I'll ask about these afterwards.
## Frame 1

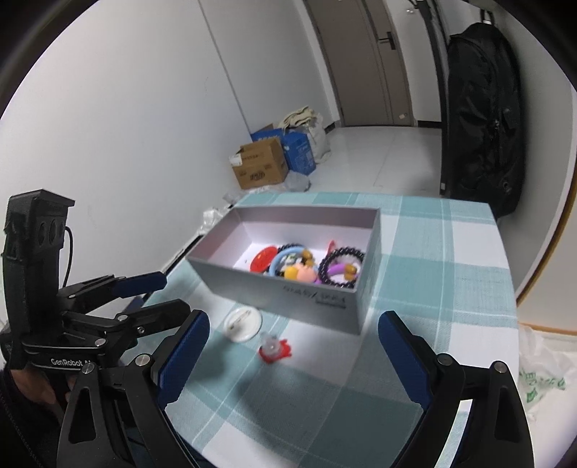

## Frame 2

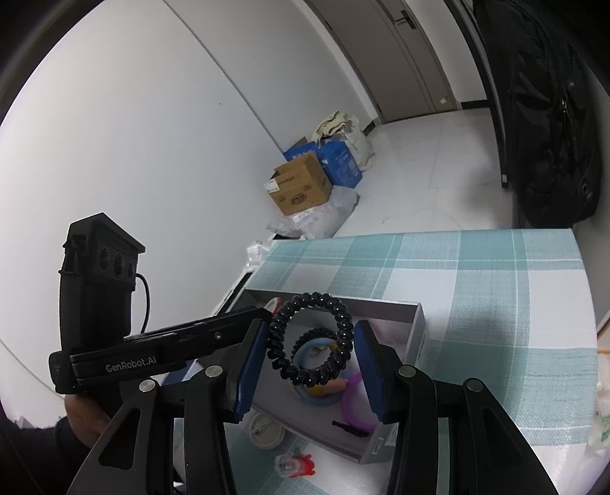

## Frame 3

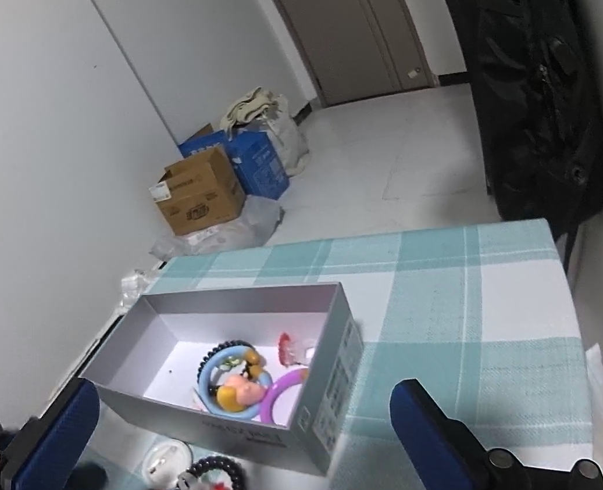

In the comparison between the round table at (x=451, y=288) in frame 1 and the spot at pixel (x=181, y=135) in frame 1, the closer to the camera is the round table at (x=451, y=288) in frame 1.
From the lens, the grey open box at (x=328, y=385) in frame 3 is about 7.0 inches away.
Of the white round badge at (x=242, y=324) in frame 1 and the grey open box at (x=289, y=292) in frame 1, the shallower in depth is the grey open box.
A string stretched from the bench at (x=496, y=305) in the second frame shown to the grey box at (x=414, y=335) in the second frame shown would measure 3.9 inches.
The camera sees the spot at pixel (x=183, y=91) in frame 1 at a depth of 31.8 inches.
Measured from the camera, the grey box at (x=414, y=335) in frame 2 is 4.6 inches away.
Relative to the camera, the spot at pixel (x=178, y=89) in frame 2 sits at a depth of 29.6 inches.
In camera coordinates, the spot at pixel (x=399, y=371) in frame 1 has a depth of 3.0 inches.
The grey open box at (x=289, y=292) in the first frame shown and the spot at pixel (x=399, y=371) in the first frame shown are 4.1 inches apart.
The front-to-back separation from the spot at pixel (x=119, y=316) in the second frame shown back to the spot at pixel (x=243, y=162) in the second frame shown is 37.8 inches.
